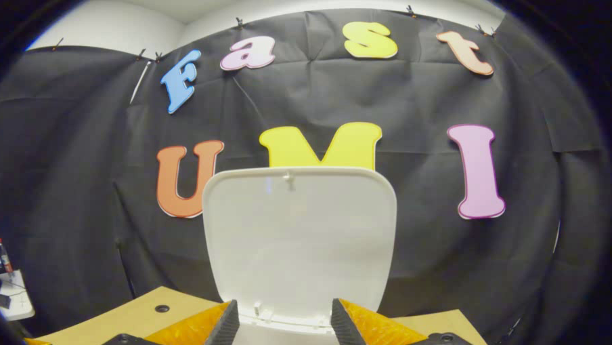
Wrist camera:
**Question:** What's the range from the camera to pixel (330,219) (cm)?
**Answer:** 19.1 centimeters.

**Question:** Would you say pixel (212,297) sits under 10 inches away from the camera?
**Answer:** No.

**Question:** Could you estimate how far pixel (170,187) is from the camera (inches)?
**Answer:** 26.9 inches.

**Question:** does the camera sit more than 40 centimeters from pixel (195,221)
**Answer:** Yes.

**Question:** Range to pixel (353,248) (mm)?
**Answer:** 187 millimeters.

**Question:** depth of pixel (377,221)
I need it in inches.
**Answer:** 7.2 inches.

